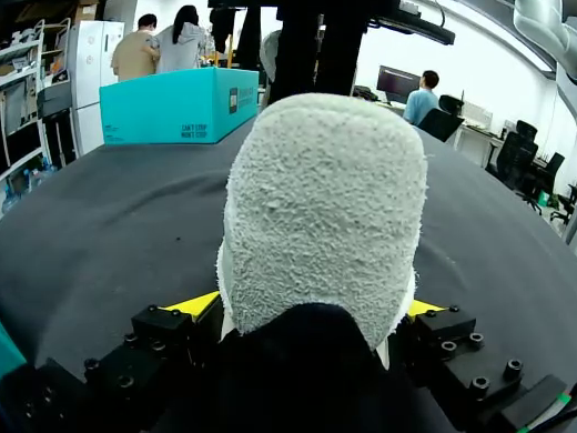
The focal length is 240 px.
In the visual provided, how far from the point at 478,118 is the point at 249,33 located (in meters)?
3.508

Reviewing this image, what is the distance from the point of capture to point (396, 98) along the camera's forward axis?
99.09 inches

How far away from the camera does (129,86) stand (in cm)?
32.6

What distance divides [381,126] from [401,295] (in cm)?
4.7

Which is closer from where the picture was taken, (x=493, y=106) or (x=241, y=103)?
(x=241, y=103)

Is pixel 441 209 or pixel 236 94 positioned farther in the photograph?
pixel 236 94

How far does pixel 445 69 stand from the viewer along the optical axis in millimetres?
2280

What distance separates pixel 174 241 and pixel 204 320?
11.5cm

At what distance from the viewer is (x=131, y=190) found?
0.779 ft

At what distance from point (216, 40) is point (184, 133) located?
212.9 centimetres

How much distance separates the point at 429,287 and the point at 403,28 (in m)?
0.173

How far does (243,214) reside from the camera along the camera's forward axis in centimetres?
5.8

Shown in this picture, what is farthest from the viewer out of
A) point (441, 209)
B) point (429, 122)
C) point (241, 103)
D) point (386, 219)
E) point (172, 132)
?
point (429, 122)

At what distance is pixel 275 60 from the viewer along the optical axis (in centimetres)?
11.2

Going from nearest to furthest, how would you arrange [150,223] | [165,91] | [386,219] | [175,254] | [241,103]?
[386,219]
[175,254]
[150,223]
[165,91]
[241,103]

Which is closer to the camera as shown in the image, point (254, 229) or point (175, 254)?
point (254, 229)

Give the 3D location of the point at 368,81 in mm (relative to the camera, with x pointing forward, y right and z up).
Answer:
(2593, 1038, 1779)

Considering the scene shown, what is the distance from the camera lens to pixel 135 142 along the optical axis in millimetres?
393

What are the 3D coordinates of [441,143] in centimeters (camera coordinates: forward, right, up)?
(64.2, 51.2, 24.3)

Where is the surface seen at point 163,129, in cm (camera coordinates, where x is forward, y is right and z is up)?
(37.8, -24.0, 16.1)

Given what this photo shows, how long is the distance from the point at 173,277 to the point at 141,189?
155mm

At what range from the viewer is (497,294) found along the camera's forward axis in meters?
0.133

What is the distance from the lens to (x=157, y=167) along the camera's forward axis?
298mm
